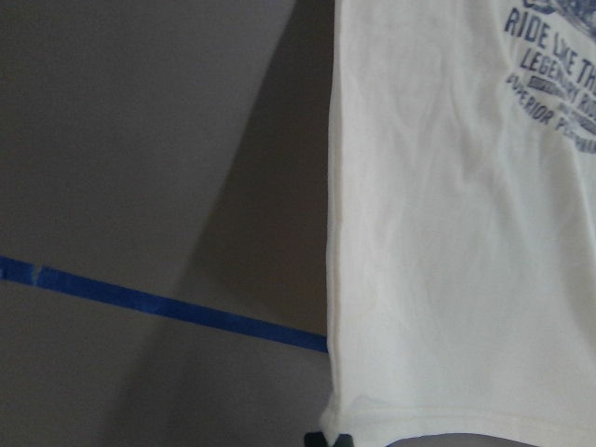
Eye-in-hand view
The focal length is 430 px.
Input: How distant is pixel 417,68 from pixel 279,426?
(1) 18.4 in (2) 8.9 in
Output: 2
Input: What's the z-distance of pixel 411,230 from the camera?
(1) 18.0 in (2) 6.1 in (3) 10.5 in
Output: 3
Input: Estimate depth: pixel 42,307.
(1) 17.3 in (2) 7.9 in (3) 82.2 in (4) 37.7 in
Output: 2
Input: Please estimate how far pixel 56,273 lies from pixel 575,404.
(1) 9.0 in (2) 5.6 in (3) 14.5 in
Output: 3
Input: I'd like the distance from the camera to pixel 123,373.
(1) 17.9 in (2) 8.6 in
Output: 2
Input: Let me know the depth of pixel 279,426.
(1) 2.2 in (2) 10.1 in (3) 1.1 in (4) 4.8 in
Output: 2
Input: How far off is pixel 42,307 from pixel 411,230?
(1) 12.5 in (2) 8.0 in
Output: 2
Input: Compute the depth of pixel 575,404 in camera coordinates.
(1) 13.0 in (2) 8.3 in
Output: 1
